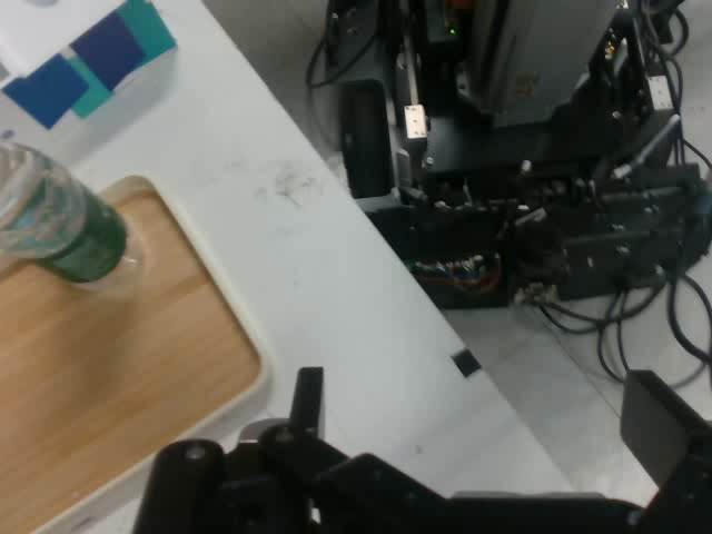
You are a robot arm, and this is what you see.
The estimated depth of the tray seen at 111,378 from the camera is 48.2 cm.
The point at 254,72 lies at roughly 53.5 cm from the camera.
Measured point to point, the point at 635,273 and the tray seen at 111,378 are 82.9 cm apart.
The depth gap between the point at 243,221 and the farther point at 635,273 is 53.8 cm.
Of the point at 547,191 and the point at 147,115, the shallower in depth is the point at 147,115.
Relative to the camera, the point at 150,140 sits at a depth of 52.5 cm.
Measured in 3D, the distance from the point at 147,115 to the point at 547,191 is 58.1 cm.
